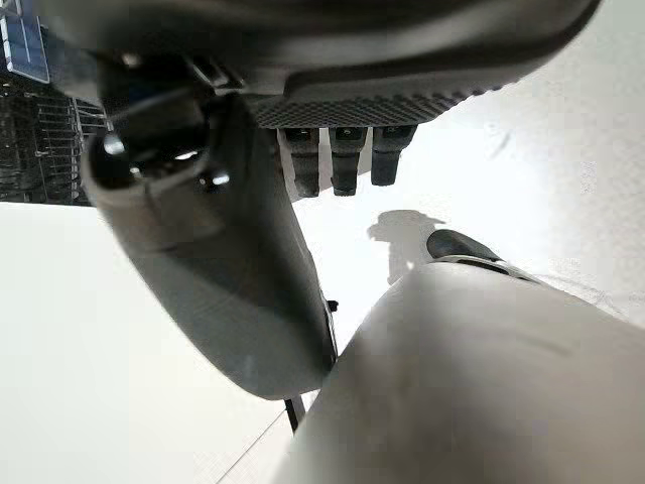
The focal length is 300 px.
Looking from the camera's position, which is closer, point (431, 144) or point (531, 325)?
point (531, 325)

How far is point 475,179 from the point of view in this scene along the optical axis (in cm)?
60.8

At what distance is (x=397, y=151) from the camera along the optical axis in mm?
146

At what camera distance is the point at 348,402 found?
71mm

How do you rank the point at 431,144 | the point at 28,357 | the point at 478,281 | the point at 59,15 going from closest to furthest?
the point at 59,15
the point at 478,281
the point at 28,357
the point at 431,144

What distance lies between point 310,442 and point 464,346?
4.4cm

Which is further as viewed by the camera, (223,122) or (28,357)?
(28,357)

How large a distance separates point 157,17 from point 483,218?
0.665 m

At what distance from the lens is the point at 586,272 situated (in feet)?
1.879

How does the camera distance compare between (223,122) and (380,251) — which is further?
(380,251)

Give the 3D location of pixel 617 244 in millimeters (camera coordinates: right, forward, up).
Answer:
(544, 558, 16)

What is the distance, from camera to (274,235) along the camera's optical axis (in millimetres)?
63

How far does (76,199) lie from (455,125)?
67.3 centimetres

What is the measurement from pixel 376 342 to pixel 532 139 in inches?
26.60

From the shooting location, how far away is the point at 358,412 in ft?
0.220

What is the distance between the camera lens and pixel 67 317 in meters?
0.366

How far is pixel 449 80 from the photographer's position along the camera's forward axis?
0.061 meters

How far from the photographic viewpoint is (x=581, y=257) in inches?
22.60

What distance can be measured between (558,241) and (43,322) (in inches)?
31.78

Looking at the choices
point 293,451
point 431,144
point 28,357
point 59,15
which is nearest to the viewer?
point 59,15

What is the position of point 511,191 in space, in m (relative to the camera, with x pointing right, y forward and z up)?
(0.370, 0.595, 0.120)

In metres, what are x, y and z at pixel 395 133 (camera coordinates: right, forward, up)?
(0.031, 0.127, 0.050)

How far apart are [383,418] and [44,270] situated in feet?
1.496
